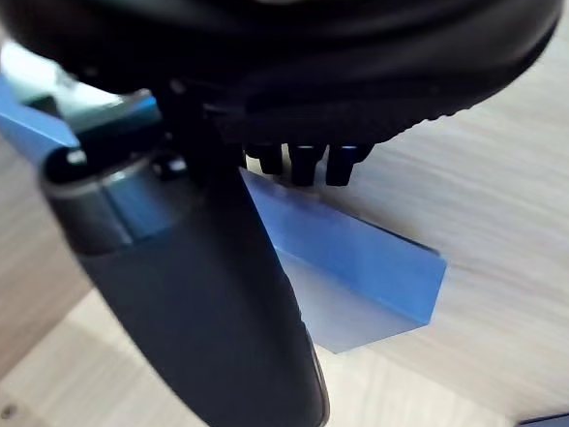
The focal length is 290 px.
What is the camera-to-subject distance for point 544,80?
118mm

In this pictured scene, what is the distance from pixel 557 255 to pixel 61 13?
239 millimetres

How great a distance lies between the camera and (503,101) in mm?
130

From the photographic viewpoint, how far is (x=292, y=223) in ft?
0.502

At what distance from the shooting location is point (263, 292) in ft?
0.214

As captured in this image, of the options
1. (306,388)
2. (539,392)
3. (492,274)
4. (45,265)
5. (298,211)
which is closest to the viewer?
(306,388)

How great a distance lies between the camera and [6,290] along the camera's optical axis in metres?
0.298

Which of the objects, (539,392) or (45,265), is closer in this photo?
(539,392)

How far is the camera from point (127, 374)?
328 millimetres

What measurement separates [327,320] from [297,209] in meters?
0.101

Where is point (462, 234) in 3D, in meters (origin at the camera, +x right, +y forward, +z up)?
(0.118, 0.190, -0.014)

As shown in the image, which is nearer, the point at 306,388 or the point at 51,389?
the point at 306,388

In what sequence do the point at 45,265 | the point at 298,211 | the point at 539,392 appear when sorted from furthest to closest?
the point at 45,265 → the point at 539,392 → the point at 298,211

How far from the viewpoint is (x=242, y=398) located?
0.071m

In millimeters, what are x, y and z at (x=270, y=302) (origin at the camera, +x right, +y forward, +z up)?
(-3, 67, -20)

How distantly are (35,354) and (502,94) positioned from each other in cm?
47.8

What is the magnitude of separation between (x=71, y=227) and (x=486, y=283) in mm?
248

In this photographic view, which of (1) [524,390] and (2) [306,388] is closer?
(2) [306,388]

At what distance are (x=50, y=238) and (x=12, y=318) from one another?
96 millimetres

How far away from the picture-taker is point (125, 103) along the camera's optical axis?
0.157ft

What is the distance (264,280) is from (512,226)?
0.176m

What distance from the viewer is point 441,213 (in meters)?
0.186

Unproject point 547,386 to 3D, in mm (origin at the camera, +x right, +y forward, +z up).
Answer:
(239, 251, -158)
